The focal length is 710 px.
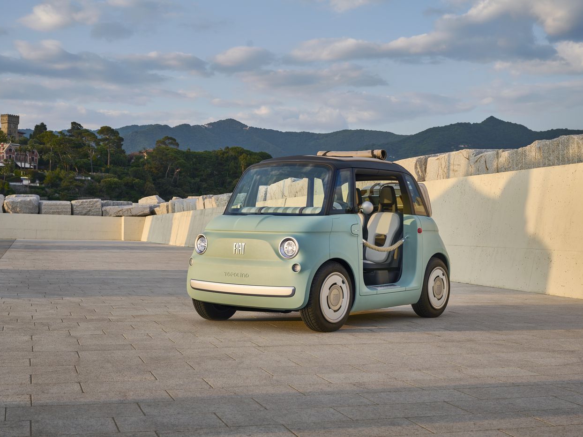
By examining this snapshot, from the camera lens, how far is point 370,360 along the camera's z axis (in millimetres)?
5542

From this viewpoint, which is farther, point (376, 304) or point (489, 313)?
point (489, 313)

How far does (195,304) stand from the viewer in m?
7.67

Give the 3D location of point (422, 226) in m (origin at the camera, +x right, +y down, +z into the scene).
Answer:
(1.50, 0.09, 8.15)

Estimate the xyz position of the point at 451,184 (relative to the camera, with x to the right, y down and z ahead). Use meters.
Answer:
(3.28, -0.69, 14.55)

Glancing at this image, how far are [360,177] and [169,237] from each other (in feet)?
119

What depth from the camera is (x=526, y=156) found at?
44.4ft

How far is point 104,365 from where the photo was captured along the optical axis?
204 inches

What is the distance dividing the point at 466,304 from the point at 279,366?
5.29 metres

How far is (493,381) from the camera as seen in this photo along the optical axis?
4844mm

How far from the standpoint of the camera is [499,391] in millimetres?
4563

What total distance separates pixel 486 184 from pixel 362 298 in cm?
691

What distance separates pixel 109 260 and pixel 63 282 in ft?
26.8

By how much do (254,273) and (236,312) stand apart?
2.06 m

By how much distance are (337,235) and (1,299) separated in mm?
5146

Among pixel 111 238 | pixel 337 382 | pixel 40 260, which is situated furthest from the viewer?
pixel 111 238

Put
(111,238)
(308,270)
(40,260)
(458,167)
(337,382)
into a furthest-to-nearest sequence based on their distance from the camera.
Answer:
(111,238)
(40,260)
(458,167)
(308,270)
(337,382)

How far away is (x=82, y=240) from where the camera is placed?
47.1 m

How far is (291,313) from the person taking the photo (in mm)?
8673

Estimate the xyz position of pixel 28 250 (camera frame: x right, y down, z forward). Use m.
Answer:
(-9.94, 1.22, 27.05)

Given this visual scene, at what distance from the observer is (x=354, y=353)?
5876 mm

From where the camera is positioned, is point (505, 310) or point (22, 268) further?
point (22, 268)

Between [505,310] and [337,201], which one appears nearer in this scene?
[337,201]
